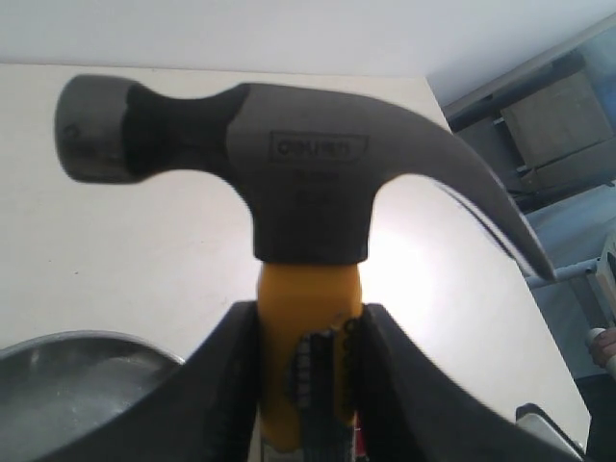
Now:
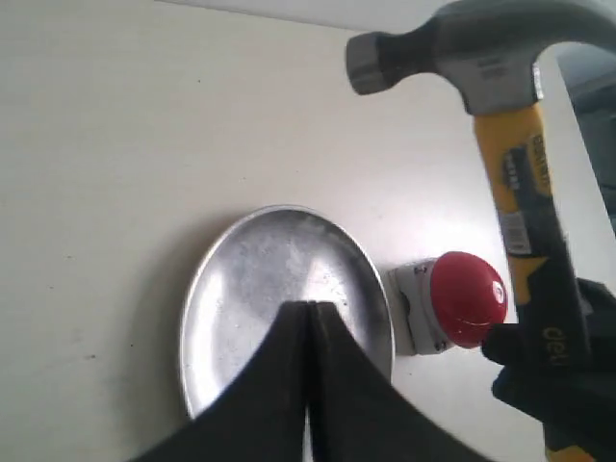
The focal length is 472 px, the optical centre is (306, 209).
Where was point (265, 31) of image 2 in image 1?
[12, 84]
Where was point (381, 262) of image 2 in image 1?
hidden
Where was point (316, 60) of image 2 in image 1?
hidden
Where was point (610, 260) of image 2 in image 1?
[505, 281]
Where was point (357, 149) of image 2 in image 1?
[179, 222]
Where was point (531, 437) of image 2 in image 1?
out of view
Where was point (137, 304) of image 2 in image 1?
out of view
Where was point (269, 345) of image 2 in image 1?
on the gripper
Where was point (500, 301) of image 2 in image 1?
hidden
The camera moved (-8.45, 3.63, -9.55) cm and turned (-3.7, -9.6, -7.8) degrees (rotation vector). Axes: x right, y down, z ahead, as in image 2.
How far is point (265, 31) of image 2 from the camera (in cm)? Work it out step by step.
Match in image 1: (12, 84)
Lens distortion: small
With the camera's turn undone = (12, 84) rotated by (3.7, 9.6, 7.8) degrees = (127, 31)
Shift in x = 127 - 265 = -138 px
Pixels from centre = 127 - 306 = -179 px
Depth = (focal length * move right - pixels from centre * move ahead) / shift = (472 * (-8.45) - (-179) * (-9.55)) / (-138) = (-3988.4 - 1709.45) / (-138) = -5697.85 / (-138) = 41.3 cm
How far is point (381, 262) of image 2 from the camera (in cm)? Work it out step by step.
Match in image 1: hidden, so can't triangulate
Estimated depth ≈ 45.1 cm
